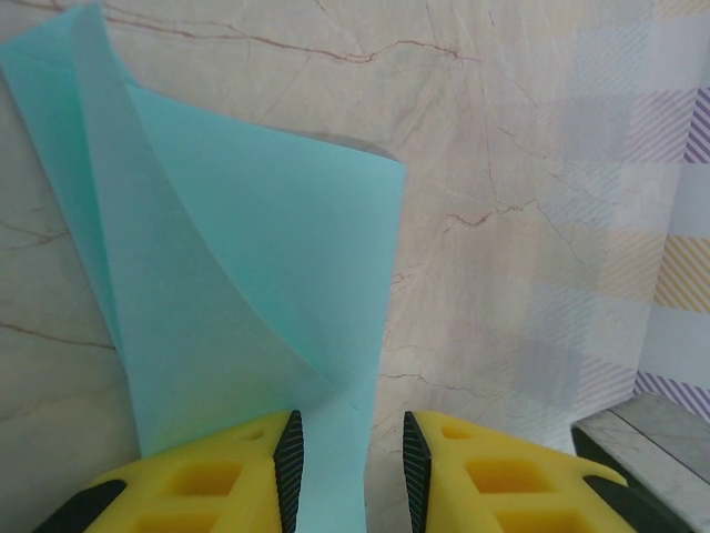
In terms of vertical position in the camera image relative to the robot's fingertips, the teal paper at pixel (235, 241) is further up.
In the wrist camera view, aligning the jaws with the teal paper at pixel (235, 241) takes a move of 0.022 m left and 0.041 m up.
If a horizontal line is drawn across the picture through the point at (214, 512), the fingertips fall above it.
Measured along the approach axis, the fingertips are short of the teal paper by 0.007 m.
